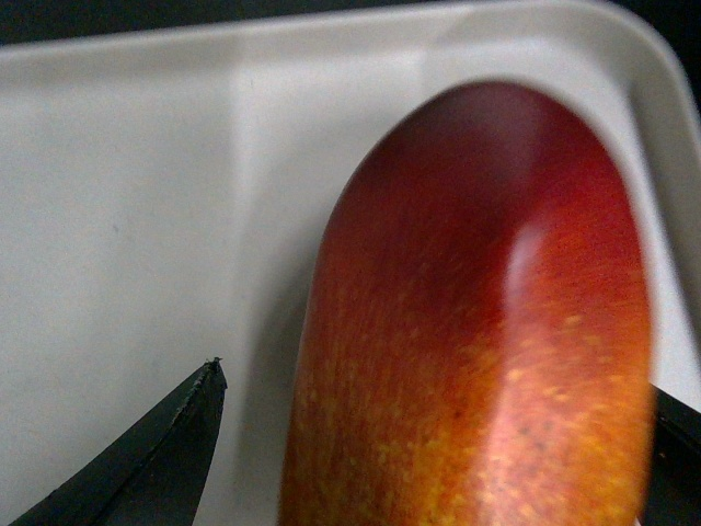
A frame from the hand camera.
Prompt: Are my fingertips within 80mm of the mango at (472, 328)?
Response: yep

